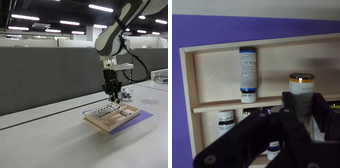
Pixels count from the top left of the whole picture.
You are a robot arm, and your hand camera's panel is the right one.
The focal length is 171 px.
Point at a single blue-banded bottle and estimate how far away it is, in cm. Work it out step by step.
Location: (248, 72)
Edges: (247, 47), (249, 102)
Size in pixels = √((249 − 247)² + (102 − 47)²) = 55 px
True size ≈ 7.8 cm
Distance from the camera = focal length × true size ÷ size in pixels = 171 × 7.8 ÷ 55 = 24.3 cm
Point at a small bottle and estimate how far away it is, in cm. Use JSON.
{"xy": [301, 87], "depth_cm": 16.1}
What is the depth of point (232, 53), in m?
0.257
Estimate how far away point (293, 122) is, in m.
0.104
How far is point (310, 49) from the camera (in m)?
0.260
